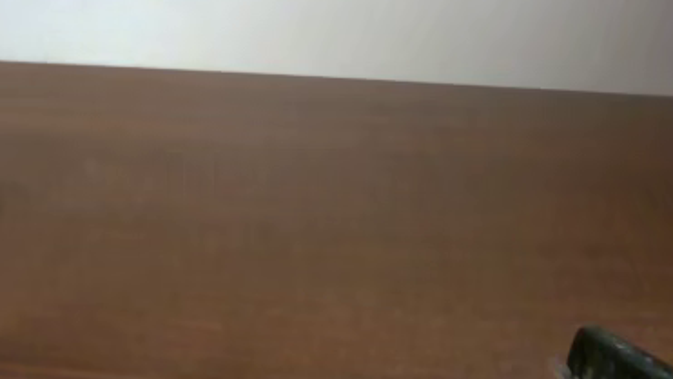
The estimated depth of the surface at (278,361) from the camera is 309 millimetres.
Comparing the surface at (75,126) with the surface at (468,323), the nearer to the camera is the surface at (468,323).
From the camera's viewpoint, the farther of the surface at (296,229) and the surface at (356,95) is the surface at (356,95).
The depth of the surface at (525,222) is 438 millimetres.
